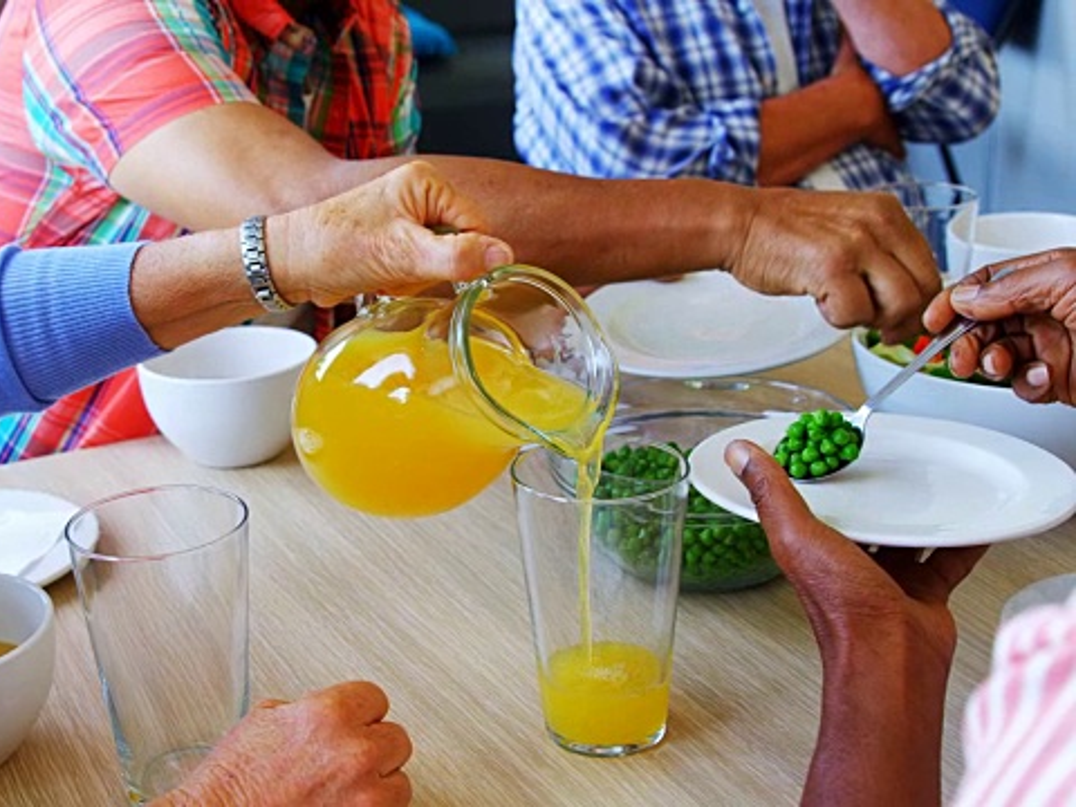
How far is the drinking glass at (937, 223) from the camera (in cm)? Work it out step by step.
Edge pixels: (889, 183), (958, 280)
Real span: about 12.0 cm
Span in the image = sqrt((958 - 889)^2 + (280 - 183)^2) = 119 px
Focal length: about 1540 px
Depth = focal length * real span / span in the image = 1540 * 12.0 / 119 = 155.3 cm
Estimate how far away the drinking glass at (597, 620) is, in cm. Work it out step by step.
Edge pixels: (601, 472), (607, 757)
Real span: about 16.4 cm
Span in the image = sqrt((607 - 601)^2 + (757 - 472)^2) = 285 px
Depth = focal length * real span / span in the image = 1540 * 16.4 / 285 = 88.6 cm
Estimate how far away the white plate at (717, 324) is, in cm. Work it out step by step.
Edge pixels: (618, 364), (847, 332)
Real span: about 21.5 cm
Span in the image = sqrt((847 - 618)^2 + (364 - 332)^2) = 231 px
Depth = focal length * real span / span in the image = 1540 * 21.5 / 231 = 143.3 cm
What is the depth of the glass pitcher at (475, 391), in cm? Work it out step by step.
Edge pixels: (293, 397), (618, 397)
Real span: about 18.8 cm
Span in the image = 618 - 293 = 325 px
Depth = focal length * real span / span in the image = 1540 * 18.8 / 325 = 89.1 cm
